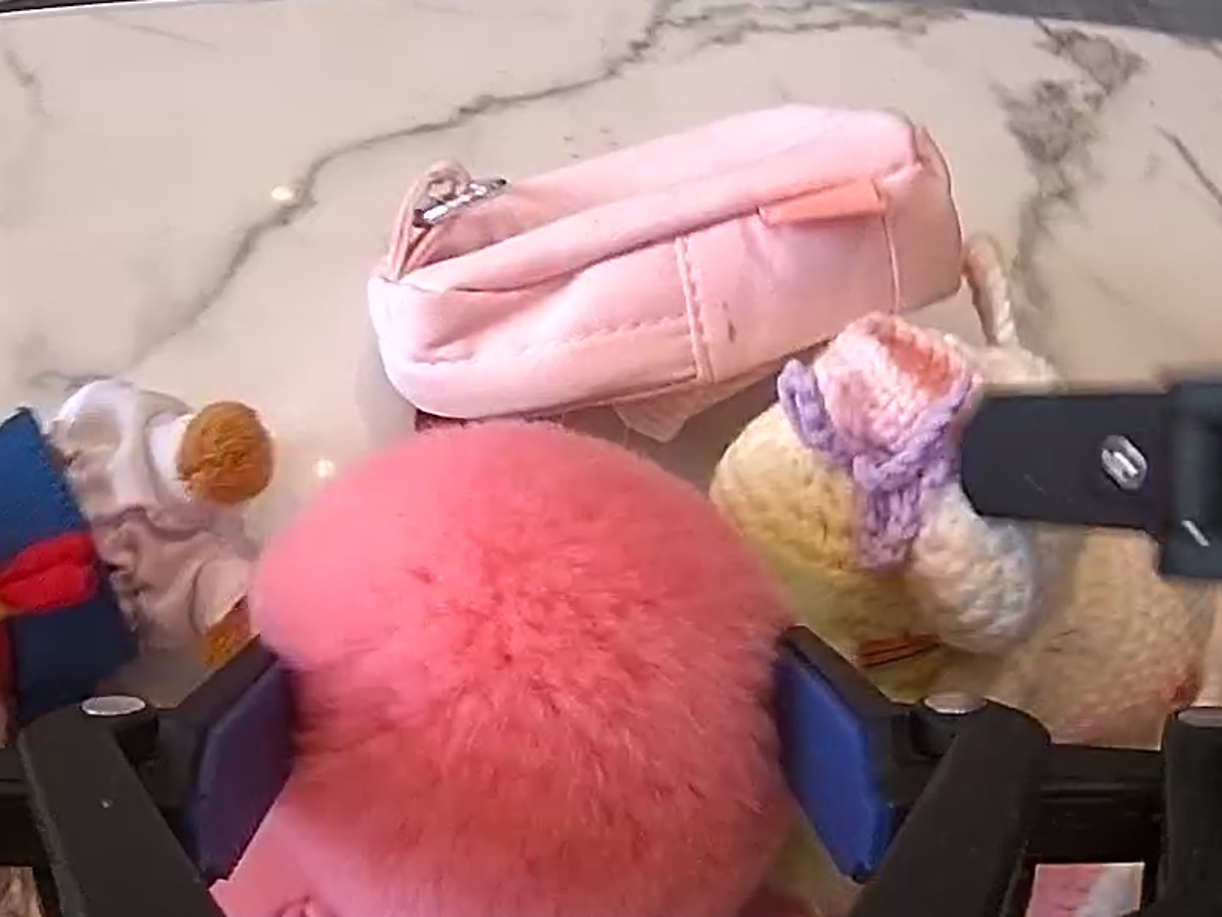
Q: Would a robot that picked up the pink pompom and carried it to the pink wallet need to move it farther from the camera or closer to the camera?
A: farther
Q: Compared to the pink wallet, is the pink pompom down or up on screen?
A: down
